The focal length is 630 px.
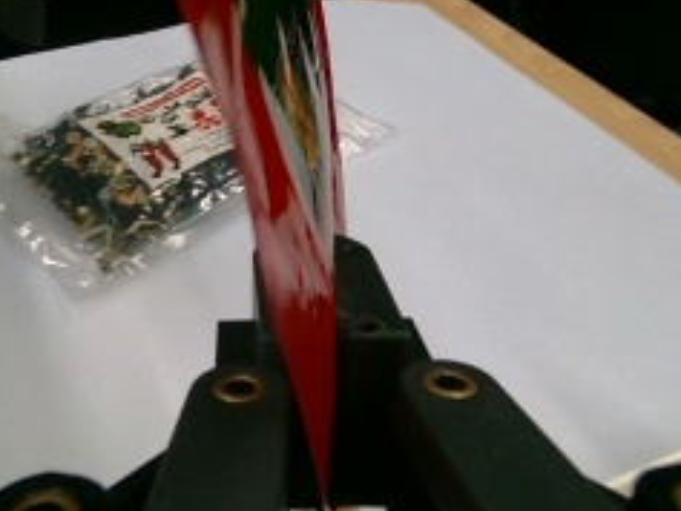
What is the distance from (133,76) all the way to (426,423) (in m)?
0.535

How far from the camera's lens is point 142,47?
57.0cm

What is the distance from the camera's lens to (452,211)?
0.446 m

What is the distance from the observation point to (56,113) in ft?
1.606

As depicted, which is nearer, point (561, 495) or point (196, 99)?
point (561, 495)

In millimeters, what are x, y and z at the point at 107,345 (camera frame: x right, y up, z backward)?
(-133, -52, -344)

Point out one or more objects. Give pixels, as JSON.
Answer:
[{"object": "clear packet", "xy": [142, 167]}]

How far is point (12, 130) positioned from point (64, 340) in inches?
7.78

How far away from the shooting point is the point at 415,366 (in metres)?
0.079

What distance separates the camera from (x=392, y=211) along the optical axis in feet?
1.441

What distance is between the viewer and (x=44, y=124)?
1.571ft

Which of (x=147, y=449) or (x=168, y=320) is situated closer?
(x=147, y=449)

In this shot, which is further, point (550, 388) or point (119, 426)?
point (550, 388)

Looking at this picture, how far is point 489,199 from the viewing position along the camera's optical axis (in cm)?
45.6

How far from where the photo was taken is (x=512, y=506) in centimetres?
5.7

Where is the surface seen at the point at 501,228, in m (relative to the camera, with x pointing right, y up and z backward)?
(0.106, 0.018, -0.437)

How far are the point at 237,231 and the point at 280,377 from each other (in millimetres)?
344
